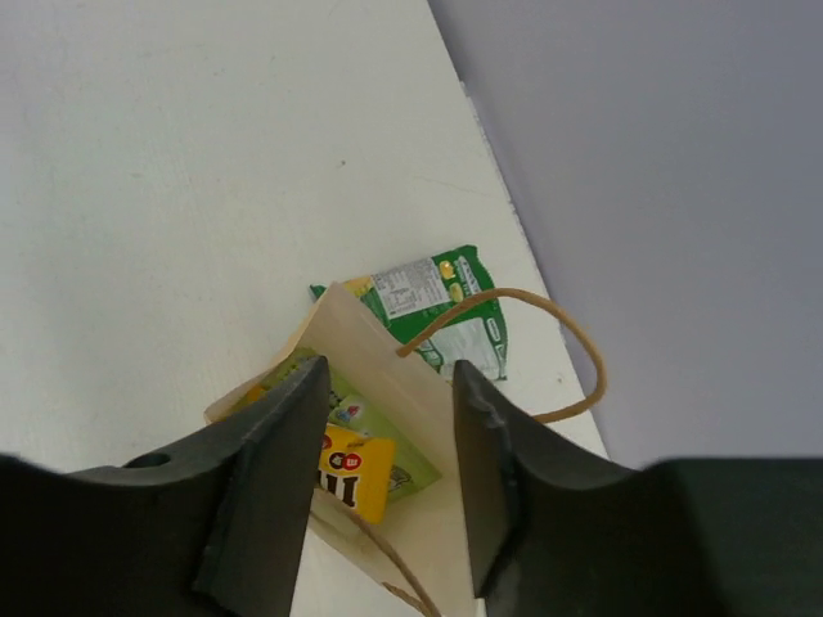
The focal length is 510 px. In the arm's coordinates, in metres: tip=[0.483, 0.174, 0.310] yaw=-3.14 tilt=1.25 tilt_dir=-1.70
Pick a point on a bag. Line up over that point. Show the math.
Bag: at (406, 392)
Spot straight below the gripper: (270, 444)
Gap right in the picture ≈ 0.050 m
Gap up in the picture ≈ 0.018 m
Picture right, in the arm's axes = (cos(yaw), sin(yaw)) = (cos(-3.14), sin(-3.14)) = (-1.000, -0.002)
Picture up, in the arm's axes = (-sin(yaw), cos(yaw)) = (0.002, -1.000)
Move = gap right × picture right + gap up × picture up = 0.050 × (-1.000, -0.002) + 0.018 × (0.002, -1.000) = (-0.050, -0.018) m
Target = tip + move = (0.483, 0.174) + (-0.050, -0.018) = (0.433, 0.156) m
Distance to move = √((-0.050)² + (-0.018)²) = 0.053 m
Already lined up (within 0.02 m)? 0.053 ≥ 0.02, so no
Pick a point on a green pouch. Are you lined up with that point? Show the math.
Green pouch: at (406, 296)
Spot straight below the gripper: (270, 444)
Gap right in the picture ≈ 0.100 m
Gap up in the picture ≈ 0.129 m
Picture right, in the arm's axes = (cos(yaw), sin(yaw)) = (cos(-3.14), sin(-3.14)) = (-1.000, -0.002)
Picture up, in the arm's axes = (-sin(yaw), cos(yaw)) = (0.002, -1.000)
Move = gap right × picture right + gap up × picture up = 0.100 × (-1.000, -0.002) + 0.129 × (0.002, -1.000) = (-0.100, -0.129) m
Target = tip + move = (0.483, 0.174) + (-0.100, -0.129) = (0.383, 0.045) m
Distance to move = √((-0.100)² + (-0.129)²) = 0.163 m
Lined up (within 0.02 m)? 0.163 ≥ 0.02, so no
